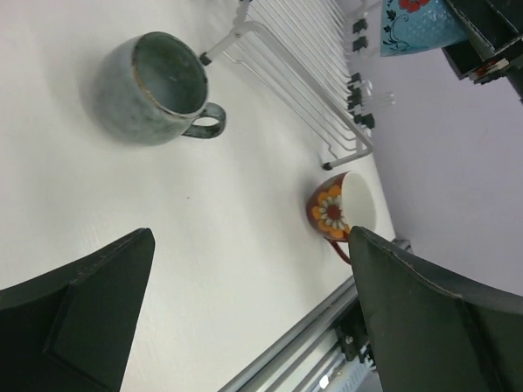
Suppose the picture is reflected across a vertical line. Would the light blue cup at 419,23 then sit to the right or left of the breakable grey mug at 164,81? left
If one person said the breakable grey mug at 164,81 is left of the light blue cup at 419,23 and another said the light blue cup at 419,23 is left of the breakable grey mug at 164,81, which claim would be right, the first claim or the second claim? the first claim
